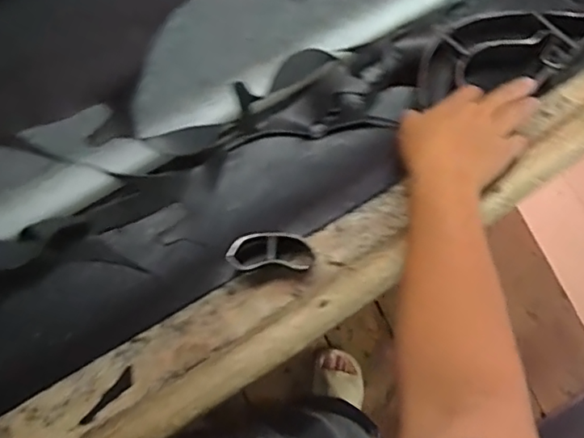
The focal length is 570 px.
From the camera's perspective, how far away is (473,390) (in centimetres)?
39.4

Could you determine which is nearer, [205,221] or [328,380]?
[205,221]

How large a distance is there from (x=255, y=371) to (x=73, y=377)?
0.166 m

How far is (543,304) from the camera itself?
4.853 feet

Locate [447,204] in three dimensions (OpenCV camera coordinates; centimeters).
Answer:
(12.6, -1.1, 46.2)

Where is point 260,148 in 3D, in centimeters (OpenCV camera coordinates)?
(-3.3, -7.3, 58.9)

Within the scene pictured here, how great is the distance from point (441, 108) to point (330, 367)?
0.937 meters

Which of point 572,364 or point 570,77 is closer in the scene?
point 570,77

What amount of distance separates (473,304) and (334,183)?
20.1cm

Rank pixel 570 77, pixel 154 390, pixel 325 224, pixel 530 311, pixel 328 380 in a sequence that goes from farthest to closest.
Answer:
pixel 530 311 → pixel 328 380 → pixel 570 77 → pixel 325 224 → pixel 154 390

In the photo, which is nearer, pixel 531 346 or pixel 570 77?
pixel 570 77

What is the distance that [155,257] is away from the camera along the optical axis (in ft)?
1.815

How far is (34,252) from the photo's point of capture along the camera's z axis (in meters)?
0.512

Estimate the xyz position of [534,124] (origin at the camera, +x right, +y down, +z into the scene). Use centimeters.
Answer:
(25.5, -10.0, 60.0)

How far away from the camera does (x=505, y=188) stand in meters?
0.543

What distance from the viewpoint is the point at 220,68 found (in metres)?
0.579

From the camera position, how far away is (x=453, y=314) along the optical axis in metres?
0.419

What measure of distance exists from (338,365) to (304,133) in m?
0.870

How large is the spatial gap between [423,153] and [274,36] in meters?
0.211

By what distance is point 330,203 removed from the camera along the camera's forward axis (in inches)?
22.24

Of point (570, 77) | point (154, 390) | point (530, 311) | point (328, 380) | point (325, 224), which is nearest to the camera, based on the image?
point (154, 390)

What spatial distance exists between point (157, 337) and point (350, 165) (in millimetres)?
251

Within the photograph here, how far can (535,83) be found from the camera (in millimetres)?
563
